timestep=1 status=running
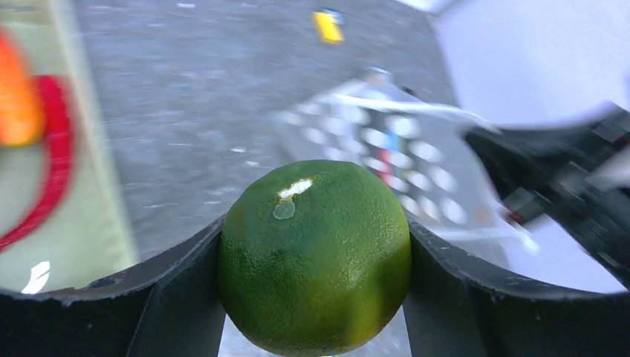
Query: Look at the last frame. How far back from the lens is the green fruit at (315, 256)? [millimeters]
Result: 94 millimetres.
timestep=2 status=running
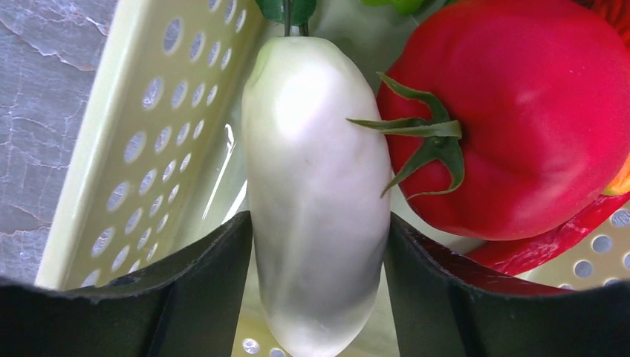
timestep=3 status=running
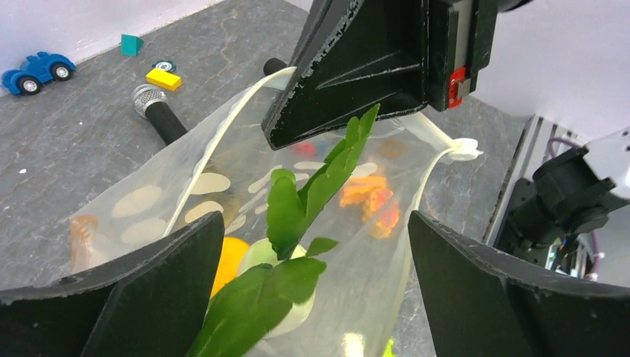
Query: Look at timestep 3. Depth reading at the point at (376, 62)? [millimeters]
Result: 147 millimetres.
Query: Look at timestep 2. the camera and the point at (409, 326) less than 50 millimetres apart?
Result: No.
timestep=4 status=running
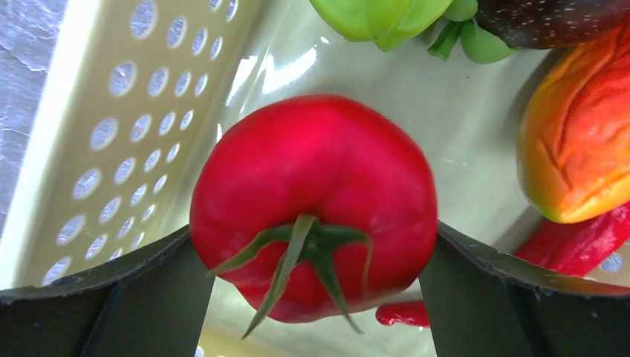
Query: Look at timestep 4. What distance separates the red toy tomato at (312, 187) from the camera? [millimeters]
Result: 88 millimetres.
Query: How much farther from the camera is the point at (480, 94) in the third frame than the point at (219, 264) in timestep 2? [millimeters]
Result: 590 millimetres.
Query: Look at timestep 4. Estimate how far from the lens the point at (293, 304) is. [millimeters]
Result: 101 millimetres.
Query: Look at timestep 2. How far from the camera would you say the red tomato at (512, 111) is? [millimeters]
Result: 80 millimetres.
